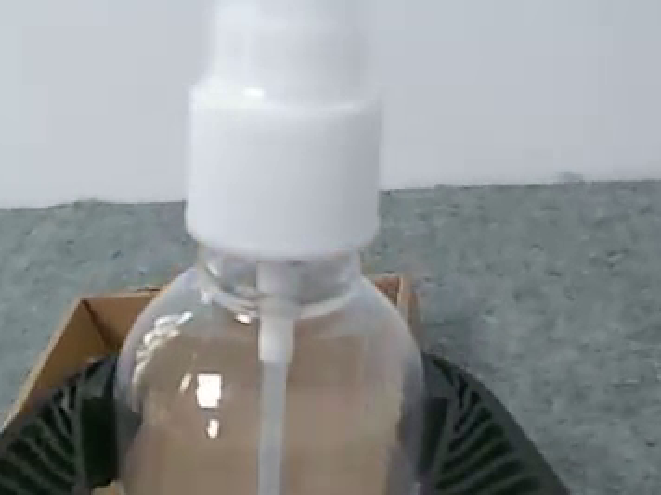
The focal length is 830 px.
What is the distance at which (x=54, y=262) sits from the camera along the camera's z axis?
0.497 m

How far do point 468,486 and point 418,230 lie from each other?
1.178ft

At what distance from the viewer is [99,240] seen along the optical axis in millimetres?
509

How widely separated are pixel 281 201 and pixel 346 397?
2.6 centimetres

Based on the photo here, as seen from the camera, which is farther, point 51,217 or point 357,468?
point 51,217

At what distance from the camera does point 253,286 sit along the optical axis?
98 millimetres

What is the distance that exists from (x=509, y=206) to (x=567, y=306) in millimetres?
84

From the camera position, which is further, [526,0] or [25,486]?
[526,0]

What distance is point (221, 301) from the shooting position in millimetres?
101

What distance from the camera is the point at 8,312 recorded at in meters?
0.468

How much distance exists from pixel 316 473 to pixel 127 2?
1.312ft

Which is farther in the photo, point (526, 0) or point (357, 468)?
point (526, 0)

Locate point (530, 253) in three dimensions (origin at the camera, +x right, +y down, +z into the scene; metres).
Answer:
(0.099, 0.003, 0.419)

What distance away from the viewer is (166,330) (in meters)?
0.107

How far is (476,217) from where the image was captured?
0.450 metres

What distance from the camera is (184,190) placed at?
521mm

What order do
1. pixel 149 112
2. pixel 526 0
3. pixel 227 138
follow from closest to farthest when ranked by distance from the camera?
pixel 227 138 < pixel 526 0 < pixel 149 112

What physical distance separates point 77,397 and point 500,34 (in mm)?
355

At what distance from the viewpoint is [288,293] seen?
9.8cm

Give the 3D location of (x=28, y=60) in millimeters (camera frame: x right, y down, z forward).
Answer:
(-178, -111, 486)

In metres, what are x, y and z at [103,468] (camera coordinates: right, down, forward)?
(-0.029, 0.028, 0.108)

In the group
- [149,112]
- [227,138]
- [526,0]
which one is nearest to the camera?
[227,138]

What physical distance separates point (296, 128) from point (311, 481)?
4.2 centimetres
